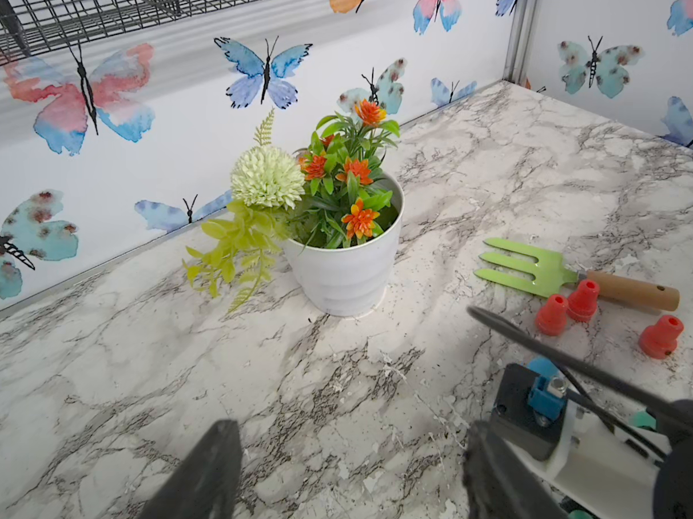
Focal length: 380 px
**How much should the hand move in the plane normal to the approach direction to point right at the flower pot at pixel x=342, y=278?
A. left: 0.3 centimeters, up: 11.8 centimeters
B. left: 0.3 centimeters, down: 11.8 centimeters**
B

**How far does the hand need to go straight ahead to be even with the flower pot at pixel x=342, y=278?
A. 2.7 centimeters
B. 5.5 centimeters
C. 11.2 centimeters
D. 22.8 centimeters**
D

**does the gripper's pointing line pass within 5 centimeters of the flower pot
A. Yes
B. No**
B

